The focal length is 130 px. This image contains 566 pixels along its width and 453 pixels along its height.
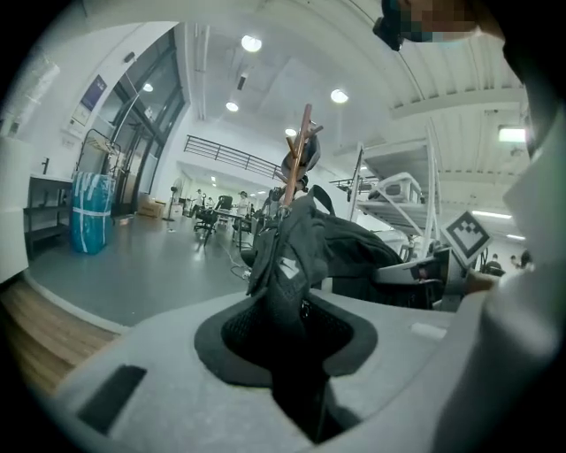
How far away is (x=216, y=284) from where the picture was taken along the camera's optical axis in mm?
1363

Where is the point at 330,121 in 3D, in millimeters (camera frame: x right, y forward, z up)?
(1931, 4495, 4175)

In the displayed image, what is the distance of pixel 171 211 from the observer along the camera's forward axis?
390.3cm

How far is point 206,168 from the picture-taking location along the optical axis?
5.132 metres

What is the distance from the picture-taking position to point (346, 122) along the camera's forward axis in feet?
13.892

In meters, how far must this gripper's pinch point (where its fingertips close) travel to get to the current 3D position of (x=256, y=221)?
1.918

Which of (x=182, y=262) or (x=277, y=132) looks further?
(x=277, y=132)

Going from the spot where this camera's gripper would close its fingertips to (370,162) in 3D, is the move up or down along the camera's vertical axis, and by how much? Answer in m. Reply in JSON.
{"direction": "up", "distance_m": 0.622}

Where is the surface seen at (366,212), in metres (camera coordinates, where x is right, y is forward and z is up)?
(0.811, 1.169, 0.106)

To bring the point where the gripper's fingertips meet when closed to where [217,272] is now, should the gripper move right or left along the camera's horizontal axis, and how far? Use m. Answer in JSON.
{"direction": "left", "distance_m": 0.891}

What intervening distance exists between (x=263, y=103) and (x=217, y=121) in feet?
7.522

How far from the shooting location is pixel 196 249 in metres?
2.222

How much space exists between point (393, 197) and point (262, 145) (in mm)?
6919

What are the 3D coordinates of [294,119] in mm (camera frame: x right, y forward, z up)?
(497, 5081, 4715)

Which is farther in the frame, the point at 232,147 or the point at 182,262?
the point at 232,147

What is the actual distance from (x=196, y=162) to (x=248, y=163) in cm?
236.2

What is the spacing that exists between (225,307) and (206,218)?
4.019 m

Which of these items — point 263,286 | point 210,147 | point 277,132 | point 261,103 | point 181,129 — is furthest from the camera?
point 277,132

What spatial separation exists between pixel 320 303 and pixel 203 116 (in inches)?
287.38

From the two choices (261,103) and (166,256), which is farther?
(261,103)

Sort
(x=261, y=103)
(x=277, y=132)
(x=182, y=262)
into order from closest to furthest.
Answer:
(x=182, y=262) < (x=261, y=103) < (x=277, y=132)

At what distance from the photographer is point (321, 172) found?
731.0 cm

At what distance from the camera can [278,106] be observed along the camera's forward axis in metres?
4.443

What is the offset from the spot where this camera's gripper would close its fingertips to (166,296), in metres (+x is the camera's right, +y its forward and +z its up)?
(-1.084, 0.797, -0.625)

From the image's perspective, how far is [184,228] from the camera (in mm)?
3303

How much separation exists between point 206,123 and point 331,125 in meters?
5.463

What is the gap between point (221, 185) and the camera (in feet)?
18.736
